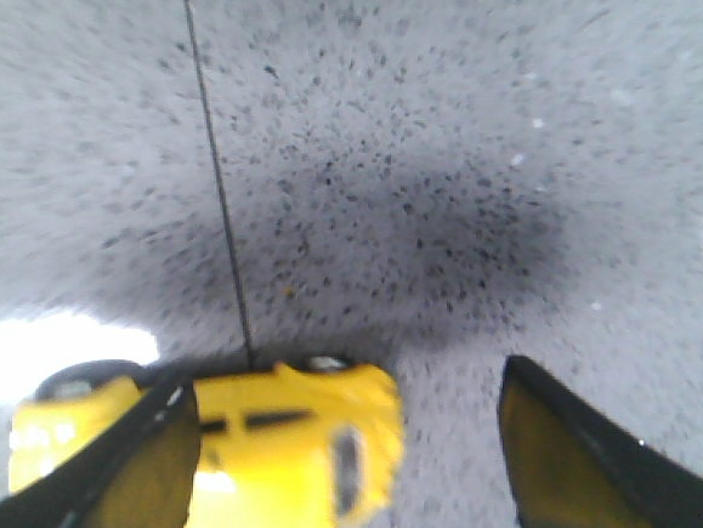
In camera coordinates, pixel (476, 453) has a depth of 8 inches.
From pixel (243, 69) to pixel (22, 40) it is 2 inches.
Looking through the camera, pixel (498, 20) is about 7 inches away.
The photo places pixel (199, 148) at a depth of 6 inches.
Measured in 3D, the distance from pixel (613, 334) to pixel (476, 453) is 2 inches.
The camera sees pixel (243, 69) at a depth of 6 inches.
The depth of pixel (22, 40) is 6 inches.
